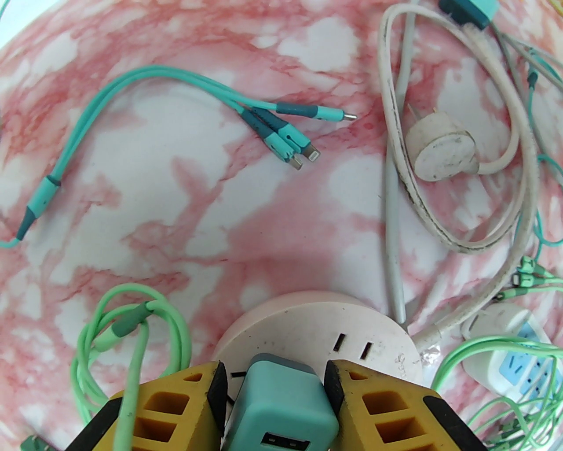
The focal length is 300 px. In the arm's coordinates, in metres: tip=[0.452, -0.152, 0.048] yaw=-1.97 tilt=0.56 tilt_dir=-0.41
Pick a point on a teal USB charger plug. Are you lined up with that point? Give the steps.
Teal USB charger plug: pixel (281, 409)
Going straight down, the gripper lands at: (257, 364)
Error right in the picture ≈ 0.006 m
Error up in the picture ≈ -0.001 m
Picture right, in the arm's axes = (cos(yaw), sin(yaw)) = (cos(-1.97), sin(-1.97)) = (-0.389, -0.921)
Picture up, in the arm's axes = (-sin(yaw), cos(yaw)) = (0.921, -0.389)
Move = error right * picture right + error up * picture up = 0.006 * (-0.389, -0.921) + (-0.001) * (0.921, -0.389) = (-0.003, -0.005) m
New position = tip + move = (0.452, -0.152) + (-0.003, -0.005) = (0.449, -0.157) m
Length of the move = sqrt((-0.003)^2 + (-0.005)^2) = 0.006 m
Lined up (within 0.02 m)? 0.006 < 0.02, so yes
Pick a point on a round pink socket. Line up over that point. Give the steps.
Round pink socket: pixel (316, 321)
Going straight down, the gripper lands at: (257, 364)
Error right in the picture ≈ 0.022 m
Error up in the picture ≈ 0.012 m
Picture right, in the arm's axes = (cos(yaw), sin(yaw)) = (cos(-1.97), sin(-1.97)) = (-0.389, -0.921)
Picture up, in the arm's axes = (-sin(yaw), cos(yaw)) = (0.921, -0.389)
Move = error right * picture right + error up * picture up = 0.022 * (-0.389, -0.921) + 0.012 * (0.921, -0.389) = (0.002, -0.025) m
New position = tip + move = (0.452, -0.152) + (0.002, -0.025) = (0.454, -0.177) m
Length of the move = sqrt(0.002^2 + (-0.025)^2) = 0.025 m
Lined up before moving (within 0.02 m)? 0.025 >= 0.02, so no
